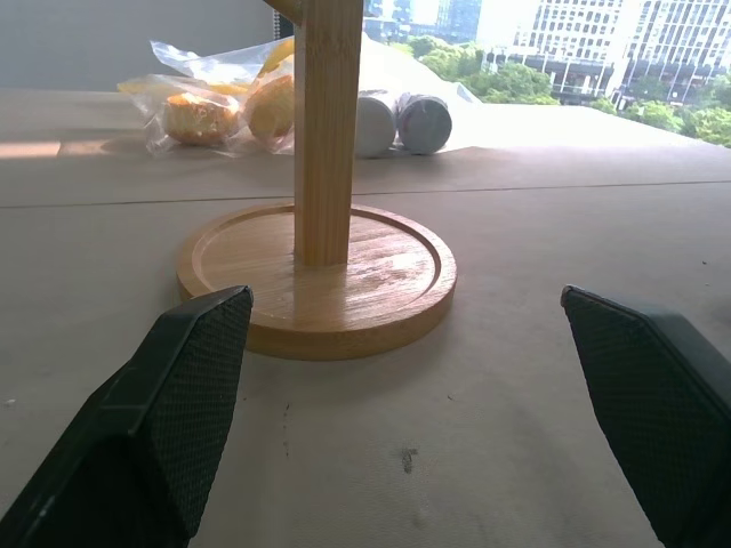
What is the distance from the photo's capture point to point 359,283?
190 millimetres

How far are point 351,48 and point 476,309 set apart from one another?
11.8cm

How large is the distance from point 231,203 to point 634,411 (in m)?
0.260

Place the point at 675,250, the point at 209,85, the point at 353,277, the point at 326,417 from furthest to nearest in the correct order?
the point at 209,85
the point at 675,250
the point at 353,277
the point at 326,417

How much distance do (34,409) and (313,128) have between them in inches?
5.06

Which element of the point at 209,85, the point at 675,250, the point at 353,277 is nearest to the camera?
the point at 353,277

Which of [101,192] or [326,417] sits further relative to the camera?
[101,192]

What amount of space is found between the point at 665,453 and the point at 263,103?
372 millimetres

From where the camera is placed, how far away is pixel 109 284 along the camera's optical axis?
190 mm

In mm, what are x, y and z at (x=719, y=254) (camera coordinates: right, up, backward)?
(225, 15, -280)

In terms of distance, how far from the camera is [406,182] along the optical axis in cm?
36.4

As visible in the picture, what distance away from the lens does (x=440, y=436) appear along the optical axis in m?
0.134

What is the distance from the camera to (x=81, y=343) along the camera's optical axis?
155 millimetres

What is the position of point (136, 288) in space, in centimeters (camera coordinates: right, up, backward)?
(-9.5, -0.5, -18.9)

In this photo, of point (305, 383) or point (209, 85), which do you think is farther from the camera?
point (209, 85)

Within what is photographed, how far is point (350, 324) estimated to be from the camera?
16.1 cm

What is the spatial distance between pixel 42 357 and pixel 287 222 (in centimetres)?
12.9

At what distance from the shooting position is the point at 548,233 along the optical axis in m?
0.289

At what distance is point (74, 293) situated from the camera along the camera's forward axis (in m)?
0.182

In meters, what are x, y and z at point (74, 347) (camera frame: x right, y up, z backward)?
(-0.099, -0.024, -0.153)

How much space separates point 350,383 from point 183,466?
8.9 centimetres

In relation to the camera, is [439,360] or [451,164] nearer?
[439,360]

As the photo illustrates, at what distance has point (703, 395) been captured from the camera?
0.198 feet
